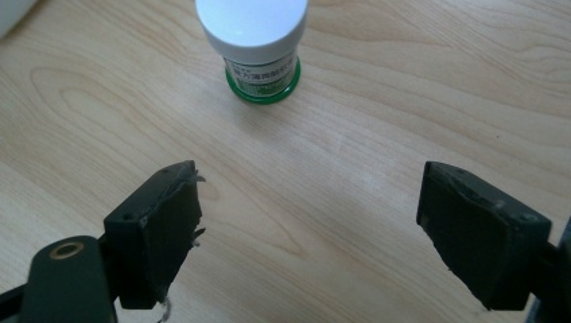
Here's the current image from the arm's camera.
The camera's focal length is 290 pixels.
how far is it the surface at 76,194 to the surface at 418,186 about 6.7 in
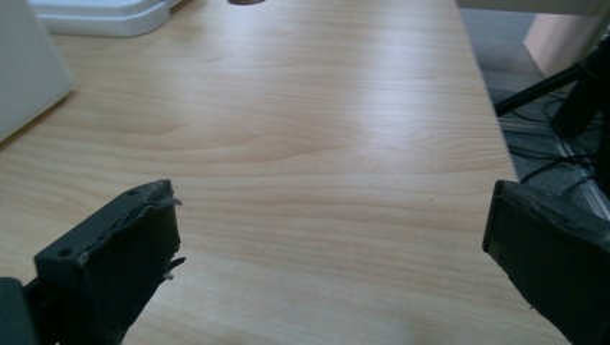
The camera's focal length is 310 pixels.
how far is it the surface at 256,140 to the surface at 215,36 about 6.9 in
